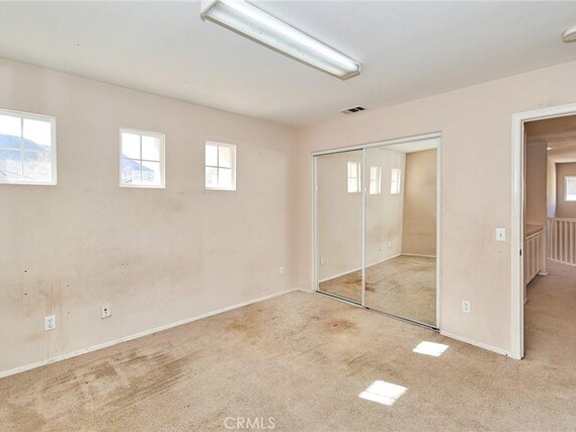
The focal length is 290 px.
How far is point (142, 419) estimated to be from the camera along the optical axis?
1.91 metres

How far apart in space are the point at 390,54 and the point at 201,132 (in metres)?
2.24

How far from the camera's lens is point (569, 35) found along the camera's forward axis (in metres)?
1.94

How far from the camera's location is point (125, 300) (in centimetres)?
302

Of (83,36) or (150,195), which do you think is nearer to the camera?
(83,36)

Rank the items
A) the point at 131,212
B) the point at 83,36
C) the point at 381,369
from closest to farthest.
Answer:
the point at 83,36 → the point at 381,369 → the point at 131,212

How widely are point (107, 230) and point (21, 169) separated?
0.82 m

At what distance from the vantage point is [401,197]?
3.67m

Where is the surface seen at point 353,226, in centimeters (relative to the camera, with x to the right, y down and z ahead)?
(93, 14, 416)

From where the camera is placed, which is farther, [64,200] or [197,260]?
[197,260]

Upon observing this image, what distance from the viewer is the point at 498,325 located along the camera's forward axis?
2728 mm

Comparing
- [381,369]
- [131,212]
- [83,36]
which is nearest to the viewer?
[83,36]

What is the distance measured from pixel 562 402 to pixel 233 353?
2510mm

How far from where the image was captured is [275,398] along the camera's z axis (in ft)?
6.96

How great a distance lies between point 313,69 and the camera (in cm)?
249

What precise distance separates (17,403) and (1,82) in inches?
95.9

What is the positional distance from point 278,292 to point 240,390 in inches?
89.3

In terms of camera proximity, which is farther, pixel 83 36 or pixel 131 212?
pixel 131 212

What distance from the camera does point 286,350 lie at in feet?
9.18

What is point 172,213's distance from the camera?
334cm

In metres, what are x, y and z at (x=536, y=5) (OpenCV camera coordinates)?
(1.42, -1.21, 1.68)

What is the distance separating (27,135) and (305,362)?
3091mm

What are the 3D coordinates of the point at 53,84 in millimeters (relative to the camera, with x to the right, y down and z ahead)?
(-2048, -1149, 2578)
